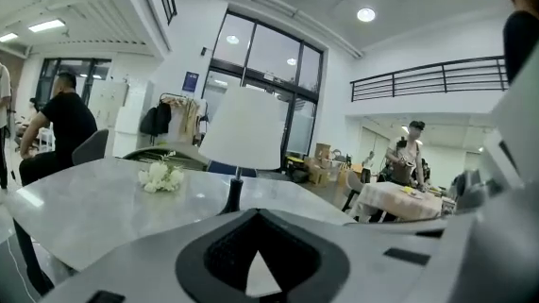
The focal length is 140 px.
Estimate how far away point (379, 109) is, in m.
3.307
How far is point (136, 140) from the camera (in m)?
2.425
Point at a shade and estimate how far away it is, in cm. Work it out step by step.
Pixel: (244, 129)
Edges: (238, 166), (248, 87)
Apparent size = √((248 − 238)² + (166 − 87)²) = 80 px
Actual size ≈ 17.2 cm
Depth = focal length × actual size ÷ apparent size = 140 × 17.2 ÷ 80 = 30.1 cm
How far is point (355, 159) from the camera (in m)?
4.517
